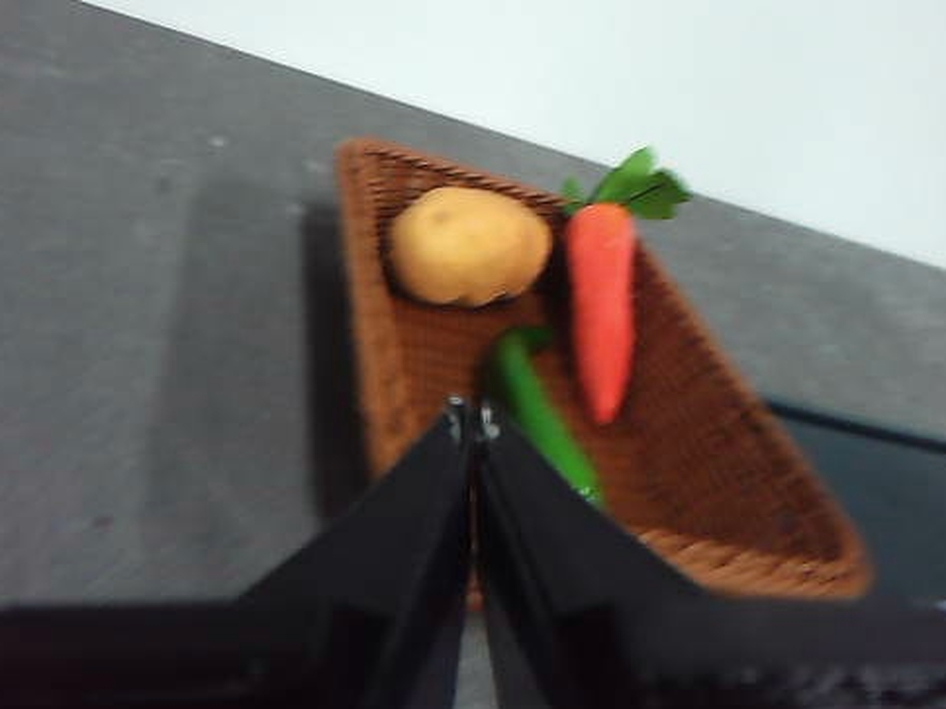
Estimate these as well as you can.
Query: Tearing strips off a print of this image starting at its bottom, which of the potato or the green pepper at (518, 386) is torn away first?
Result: The green pepper
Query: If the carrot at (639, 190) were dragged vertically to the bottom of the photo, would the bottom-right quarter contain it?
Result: Yes
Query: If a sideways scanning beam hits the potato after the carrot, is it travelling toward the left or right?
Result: Left
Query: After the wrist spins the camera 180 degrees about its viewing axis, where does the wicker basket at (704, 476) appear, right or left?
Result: Left
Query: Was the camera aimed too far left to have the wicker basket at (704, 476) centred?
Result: Yes
